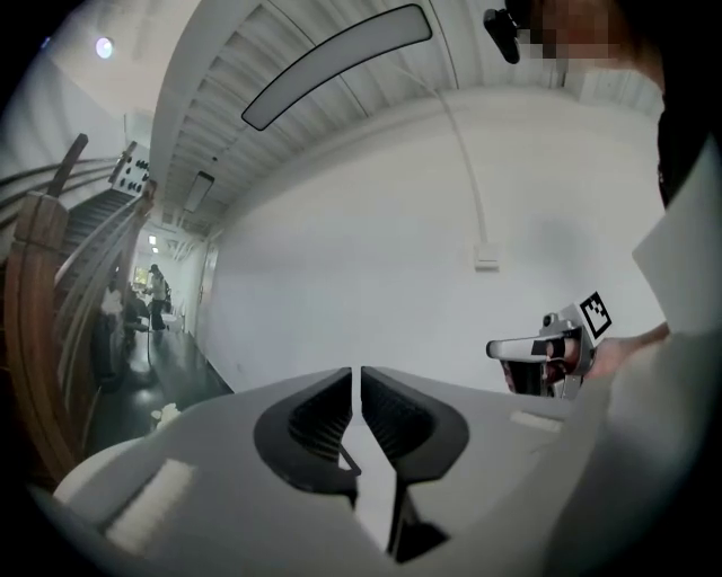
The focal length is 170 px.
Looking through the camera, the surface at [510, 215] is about 20.5 in away.
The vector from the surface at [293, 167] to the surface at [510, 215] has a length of 70.5 in.
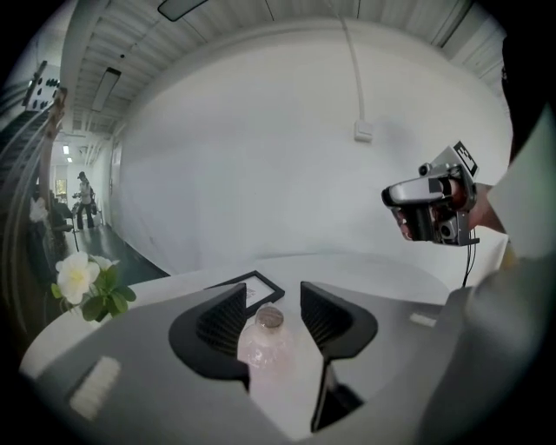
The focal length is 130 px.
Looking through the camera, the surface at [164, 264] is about 43.5 in away.
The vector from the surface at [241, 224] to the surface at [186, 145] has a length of 29.8 in.
